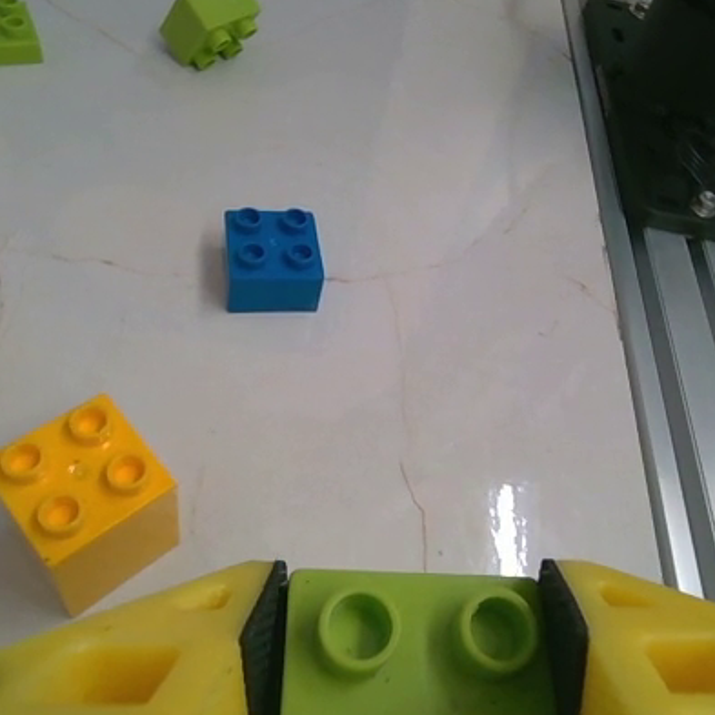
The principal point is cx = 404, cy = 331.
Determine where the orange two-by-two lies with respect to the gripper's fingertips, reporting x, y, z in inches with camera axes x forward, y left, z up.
(2.6, 2.9, -0.1)

